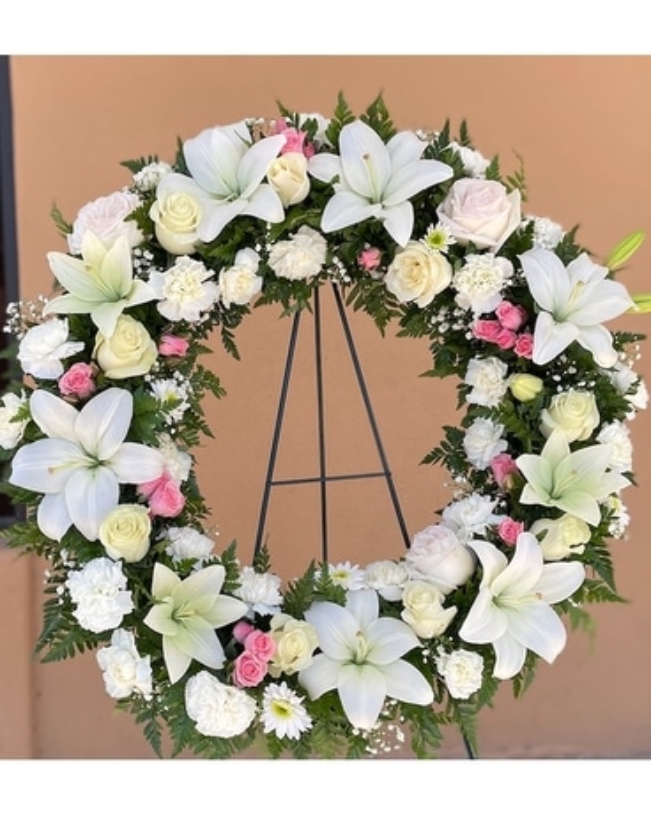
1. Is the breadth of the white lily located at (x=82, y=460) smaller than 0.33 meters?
Yes
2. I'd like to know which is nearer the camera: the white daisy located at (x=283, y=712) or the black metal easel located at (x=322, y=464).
The white daisy
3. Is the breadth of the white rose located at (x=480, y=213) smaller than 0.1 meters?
Yes
